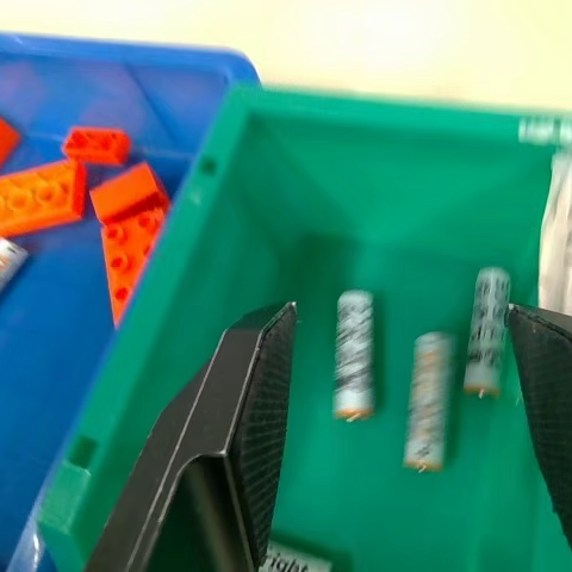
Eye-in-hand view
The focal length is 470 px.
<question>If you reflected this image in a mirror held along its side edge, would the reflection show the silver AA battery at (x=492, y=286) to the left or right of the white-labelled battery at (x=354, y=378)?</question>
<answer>left</answer>
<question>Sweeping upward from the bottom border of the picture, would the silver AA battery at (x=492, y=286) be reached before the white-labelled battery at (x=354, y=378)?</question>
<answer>no</answer>
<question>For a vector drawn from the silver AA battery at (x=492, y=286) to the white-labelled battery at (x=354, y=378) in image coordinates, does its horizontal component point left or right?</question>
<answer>left</answer>
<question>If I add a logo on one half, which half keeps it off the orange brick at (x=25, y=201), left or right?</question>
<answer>right</answer>
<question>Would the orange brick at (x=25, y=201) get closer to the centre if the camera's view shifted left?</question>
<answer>yes</answer>
